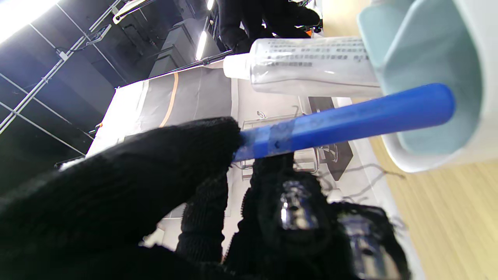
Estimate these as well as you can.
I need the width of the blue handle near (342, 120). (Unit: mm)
Approximately 14 millimetres.
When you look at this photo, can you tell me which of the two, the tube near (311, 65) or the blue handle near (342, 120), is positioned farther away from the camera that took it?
The tube.
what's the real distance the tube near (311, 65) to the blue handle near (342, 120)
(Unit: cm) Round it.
Approximately 5 centimetres.
